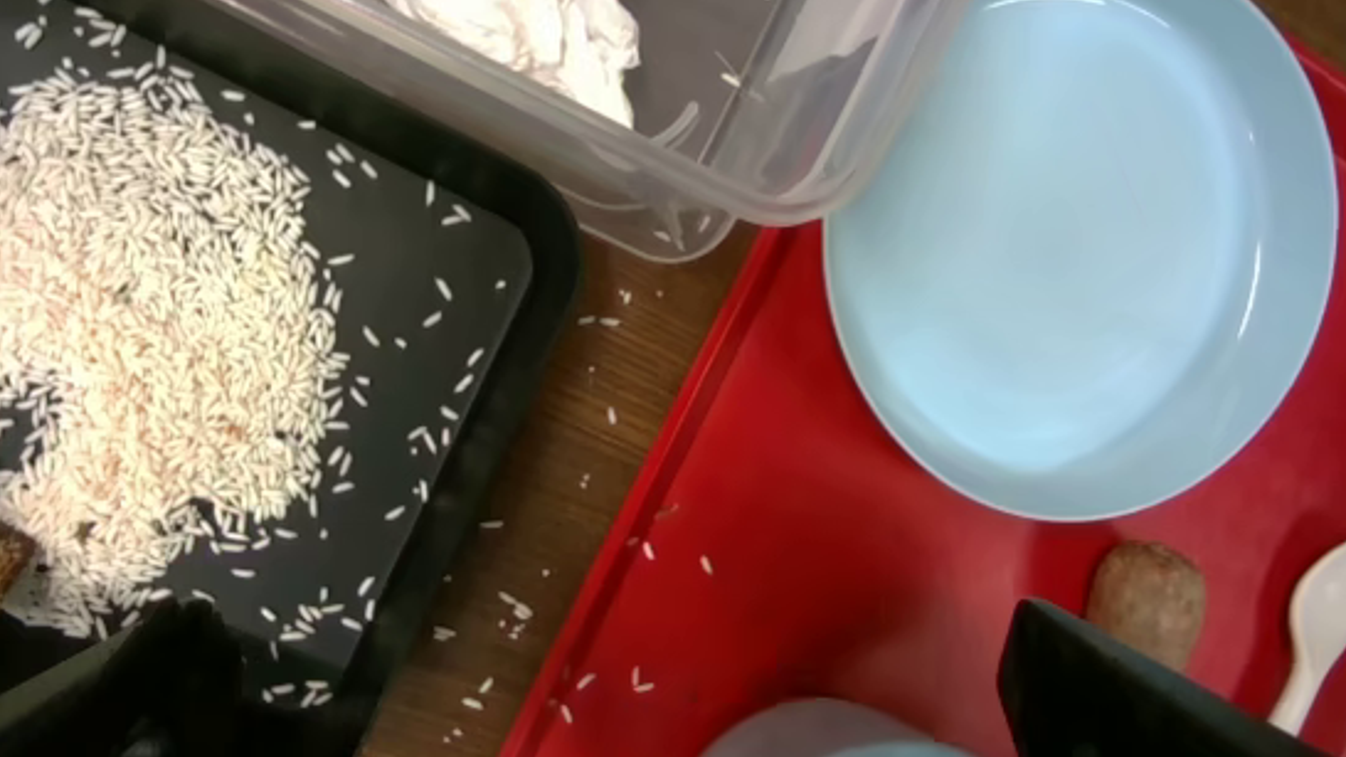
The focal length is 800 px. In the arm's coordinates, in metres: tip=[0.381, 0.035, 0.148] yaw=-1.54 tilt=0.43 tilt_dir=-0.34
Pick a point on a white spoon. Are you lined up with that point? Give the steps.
White spoon: at (1334, 617)
Spot straight below the gripper: (532, 439)
Gap right in the image ≈ 0.300 m
Gap up in the image ≈ -0.070 m
Image right, in the arm's axes = (cos(yaw), sin(yaw)) = (cos(-1.54), sin(-1.54)) = (0.031, -1.000)
Image up, in the arm's axes = (-sin(yaw), cos(yaw)) = (1.000, 0.031)
Move = gap right * image right + gap up * image up = 0.300 * (0.031, -1.000) + (-0.070) * (1.000, 0.031) = (-0.061, -0.302) m
New position = tip + move = (0.381, 0.035) + (-0.061, -0.302) = (0.320, -0.267) m
Distance to move = sqrt((-0.061)^2 + (-0.302)^2) = 0.308 m
Lined up (within 0.02 m)? 0.308 >= 0.02, so no
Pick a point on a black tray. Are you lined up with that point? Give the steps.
Black tray: at (447, 284)
Spot straight below the gripper: (532, 439)
Gap right in the image ≈ -0.027 m
Gap up in the image ≈ 0.048 m
Image right, in the arm's axes = (cos(yaw), sin(yaw)) = (cos(-1.54), sin(-1.54)) = (0.031, -1.000)
Image up, in the arm's axes = (-sin(yaw), cos(yaw)) = (1.000, 0.031)
Move = gap right * image right + gap up * image up = -0.027 * (0.031, -1.000) + 0.048 * (1.000, 0.031) = (0.047, 0.028) m
New position = tip + move = (0.381, 0.035) + (0.047, 0.028) = (0.428, 0.063) m
Distance to move = sqrt(0.047^2 + 0.028^2) = 0.055 m
Lined up (within 0.02 m)? 0.055 >= 0.02, so no
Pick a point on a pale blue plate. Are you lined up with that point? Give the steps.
Pale blue plate: at (1076, 208)
Spot straight below the gripper: (532, 439)
Gap right in the image ≈ 0.184 m
Gap up in the image ≈ 0.078 m
Image right, in the arm's axes = (cos(yaw), sin(yaw)) = (cos(-1.54), sin(-1.54)) = (0.031, -1.000)
Image up, in the arm's axes = (-sin(yaw), cos(yaw)) = (1.000, 0.031)
Move = gap right * image right + gap up * image up = 0.184 * (0.031, -1.000) + 0.078 * (1.000, 0.031) = (0.084, -0.182) m
New position = tip + move = (0.381, 0.035) + (0.084, -0.182) = (0.465, -0.147) m
Distance to move = sqrt(0.084^2 + (-0.182)^2) = 0.200 m
Lined up (within 0.02 m)? 0.200 >= 0.02, so no
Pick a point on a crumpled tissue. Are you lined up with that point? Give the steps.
Crumpled tissue: at (496, 3)
Spot straight below the gripper: (532, 439)
Gap right in the image ≈ -0.013 m
Gap up in the image ≈ 0.123 m
Image right, in the arm's axes = (cos(yaw), sin(yaw)) = (cos(-1.54), sin(-1.54)) = (0.031, -1.000)
Image up, in the arm's axes = (-sin(yaw), cos(yaw)) = (1.000, 0.031)
Move = gap right * image right + gap up * image up = -0.013 * (0.031, -1.000) + 0.123 * (1.000, 0.031) = (0.123, 0.017) m
New position = tip + move = (0.381, 0.035) + (0.123, 0.017) = (0.504, 0.052) m
Distance to move = sqrt(0.123^2 + 0.017^2) = 0.124 m
Lined up (within 0.02 m)? 0.124 >= 0.02, so no
